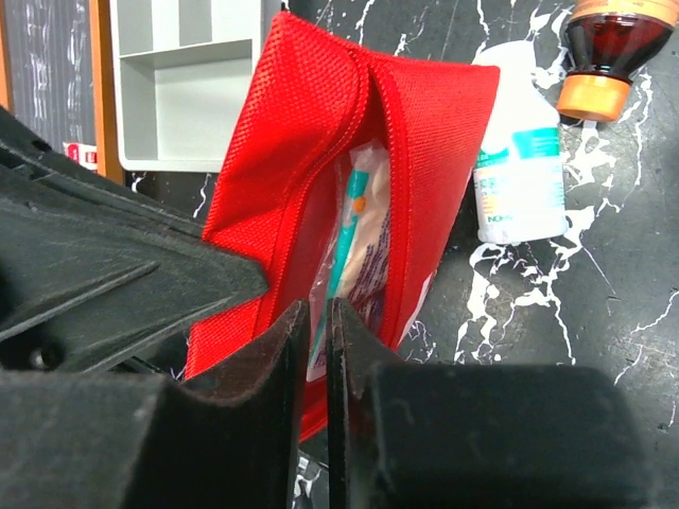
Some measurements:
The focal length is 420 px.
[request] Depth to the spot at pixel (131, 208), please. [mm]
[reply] 130 millimeters
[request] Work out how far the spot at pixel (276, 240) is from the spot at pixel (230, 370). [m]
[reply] 0.062 meters
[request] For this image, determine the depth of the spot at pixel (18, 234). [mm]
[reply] 115 millimeters
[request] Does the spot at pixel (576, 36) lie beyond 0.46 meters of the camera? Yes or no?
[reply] no
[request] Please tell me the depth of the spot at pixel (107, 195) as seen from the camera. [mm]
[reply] 128 millimeters
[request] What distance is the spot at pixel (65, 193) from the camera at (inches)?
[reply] 4.9 inches
